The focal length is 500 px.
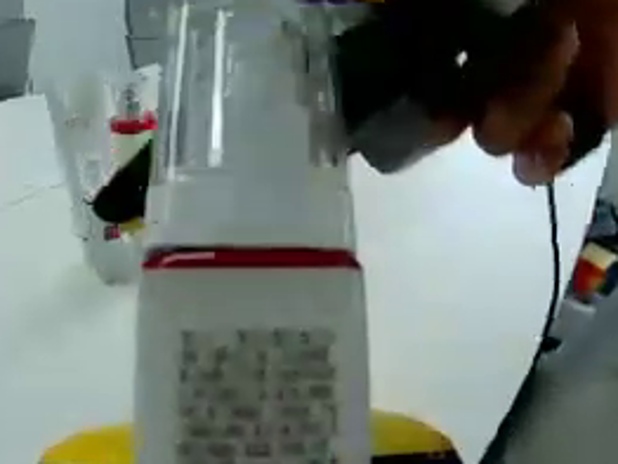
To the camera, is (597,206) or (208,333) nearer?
(208,333)

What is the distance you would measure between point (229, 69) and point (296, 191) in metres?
0.023

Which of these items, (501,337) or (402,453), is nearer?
(402,453)

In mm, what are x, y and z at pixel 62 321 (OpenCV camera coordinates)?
(-193, 75, 358)

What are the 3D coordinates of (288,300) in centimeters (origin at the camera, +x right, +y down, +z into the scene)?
(-0.3, 0.9, 6.5)

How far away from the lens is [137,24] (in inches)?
127.61

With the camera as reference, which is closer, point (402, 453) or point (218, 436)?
point (218, 436)

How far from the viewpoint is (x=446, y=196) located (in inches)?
23.15

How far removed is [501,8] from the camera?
94 mm

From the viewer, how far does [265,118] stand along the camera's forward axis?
0.074 m

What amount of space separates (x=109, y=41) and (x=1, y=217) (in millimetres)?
2706

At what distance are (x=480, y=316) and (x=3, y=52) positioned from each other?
2.255 metres

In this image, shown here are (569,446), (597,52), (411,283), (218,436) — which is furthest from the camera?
(411,283)

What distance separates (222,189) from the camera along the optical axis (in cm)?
6.9

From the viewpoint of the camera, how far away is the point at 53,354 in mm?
326

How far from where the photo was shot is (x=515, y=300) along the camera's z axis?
409 mm

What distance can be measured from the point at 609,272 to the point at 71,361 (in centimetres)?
65.9

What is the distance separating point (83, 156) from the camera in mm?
370

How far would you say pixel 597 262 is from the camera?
0.624 metres

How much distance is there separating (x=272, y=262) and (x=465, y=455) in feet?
0.877

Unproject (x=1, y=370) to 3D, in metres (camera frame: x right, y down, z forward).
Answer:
(-0.217, 0.106, 0.300)

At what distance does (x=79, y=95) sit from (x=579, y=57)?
35.0 cm

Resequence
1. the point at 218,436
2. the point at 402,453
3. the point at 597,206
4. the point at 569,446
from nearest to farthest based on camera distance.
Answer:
1. the point at 218,436
2. the point at 402,453
3. the point at 569,446
4. the point at 597,206
